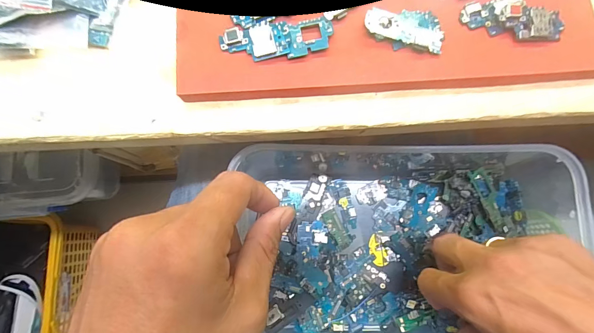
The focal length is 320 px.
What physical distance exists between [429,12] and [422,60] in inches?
1.19

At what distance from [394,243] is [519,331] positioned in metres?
0.120

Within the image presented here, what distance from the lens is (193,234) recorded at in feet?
0.378

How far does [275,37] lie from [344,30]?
0.040 metres

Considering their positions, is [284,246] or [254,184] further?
[284,246]

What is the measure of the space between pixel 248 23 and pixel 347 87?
68mm

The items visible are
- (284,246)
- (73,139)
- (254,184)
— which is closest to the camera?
(254,184)

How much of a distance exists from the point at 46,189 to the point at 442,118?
77.7cm

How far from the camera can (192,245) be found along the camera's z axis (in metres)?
0.113

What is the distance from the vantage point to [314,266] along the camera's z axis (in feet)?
0.871

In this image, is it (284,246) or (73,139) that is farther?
(284,246)

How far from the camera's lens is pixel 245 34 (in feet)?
0.591

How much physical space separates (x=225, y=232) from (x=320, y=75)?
0.341ft

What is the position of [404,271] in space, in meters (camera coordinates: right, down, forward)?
(0.095, 0.093, 0.284)

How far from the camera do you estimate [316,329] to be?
0.271 m

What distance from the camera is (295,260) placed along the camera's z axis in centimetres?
26.4

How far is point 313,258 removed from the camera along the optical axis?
268 millimetres

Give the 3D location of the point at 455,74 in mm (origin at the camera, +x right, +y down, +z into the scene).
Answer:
(91, -53, 184)

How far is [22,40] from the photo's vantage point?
179 mm

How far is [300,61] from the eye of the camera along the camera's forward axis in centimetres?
18.2

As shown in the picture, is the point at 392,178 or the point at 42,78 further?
the point at 392,178

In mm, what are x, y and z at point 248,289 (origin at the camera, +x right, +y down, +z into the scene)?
(-22, 55, 143)

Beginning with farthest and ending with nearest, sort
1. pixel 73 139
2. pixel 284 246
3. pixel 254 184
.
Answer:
pixel 284 246
pixel 73 139
pixel 254 184
